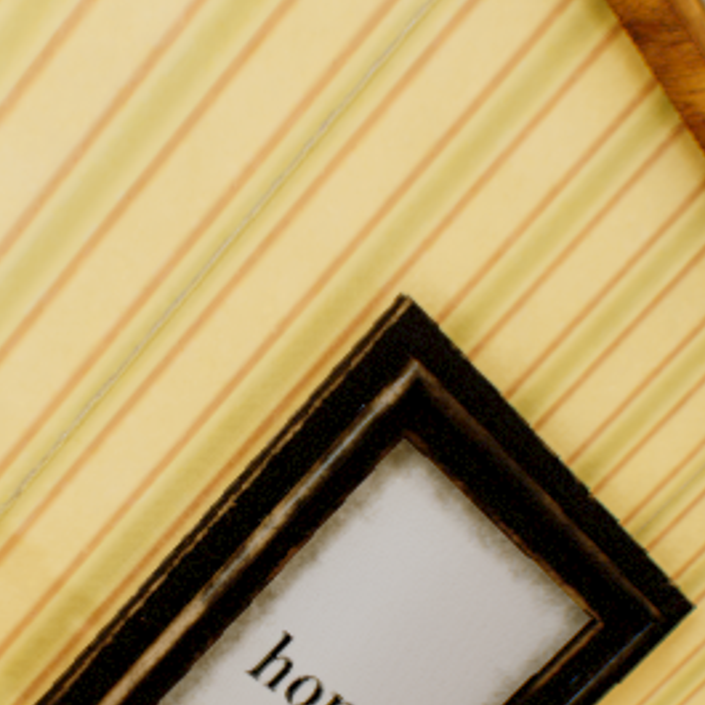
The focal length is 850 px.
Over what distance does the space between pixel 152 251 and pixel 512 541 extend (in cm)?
68

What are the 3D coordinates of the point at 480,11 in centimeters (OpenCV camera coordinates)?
(14, -39, 117)

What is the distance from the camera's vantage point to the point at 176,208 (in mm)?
1077

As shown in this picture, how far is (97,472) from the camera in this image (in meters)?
1.09

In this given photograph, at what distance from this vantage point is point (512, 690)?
1.38 metres

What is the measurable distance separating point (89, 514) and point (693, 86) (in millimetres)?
935

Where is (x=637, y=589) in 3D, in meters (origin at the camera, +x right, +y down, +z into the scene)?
(0.45, 0.39, 1.40)

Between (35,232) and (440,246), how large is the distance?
519 millimetres

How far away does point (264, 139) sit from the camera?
110 centimetres

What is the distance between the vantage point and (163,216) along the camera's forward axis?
42.2 inches

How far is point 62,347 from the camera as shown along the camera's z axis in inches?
41.4

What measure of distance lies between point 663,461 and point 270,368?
2.18ft

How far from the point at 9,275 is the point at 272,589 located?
55cm

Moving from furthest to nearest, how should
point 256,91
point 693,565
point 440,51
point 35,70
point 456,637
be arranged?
point 693,565
point 456,637
point 440,51
point 256,91
point 35,70

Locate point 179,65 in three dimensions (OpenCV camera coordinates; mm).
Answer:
(-206, -315, 1054)

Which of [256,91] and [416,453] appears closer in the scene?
[256,91]

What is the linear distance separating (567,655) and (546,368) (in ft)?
1.57

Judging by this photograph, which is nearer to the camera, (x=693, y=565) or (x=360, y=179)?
(x=360, y=179)

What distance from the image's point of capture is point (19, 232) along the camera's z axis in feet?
3.33

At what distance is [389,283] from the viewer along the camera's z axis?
3.92 ft

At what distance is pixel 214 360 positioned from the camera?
1.13 metres

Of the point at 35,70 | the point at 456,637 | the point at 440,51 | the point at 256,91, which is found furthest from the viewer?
the point at 456,637

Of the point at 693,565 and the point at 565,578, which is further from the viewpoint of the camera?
the point at 693,565
